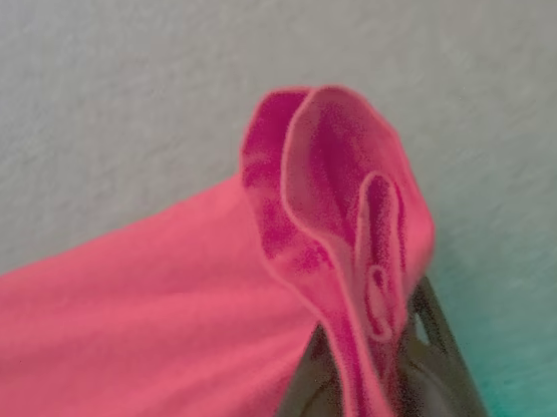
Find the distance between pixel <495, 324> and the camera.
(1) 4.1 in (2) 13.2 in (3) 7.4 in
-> 1
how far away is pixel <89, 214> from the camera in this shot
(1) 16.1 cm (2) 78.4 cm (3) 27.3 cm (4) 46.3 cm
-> 1
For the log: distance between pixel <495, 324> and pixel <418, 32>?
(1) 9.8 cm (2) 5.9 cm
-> 1
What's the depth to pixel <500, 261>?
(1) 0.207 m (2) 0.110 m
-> 2
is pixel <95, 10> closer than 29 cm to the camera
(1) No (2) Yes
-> 2
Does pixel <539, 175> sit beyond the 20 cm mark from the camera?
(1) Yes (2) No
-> 2
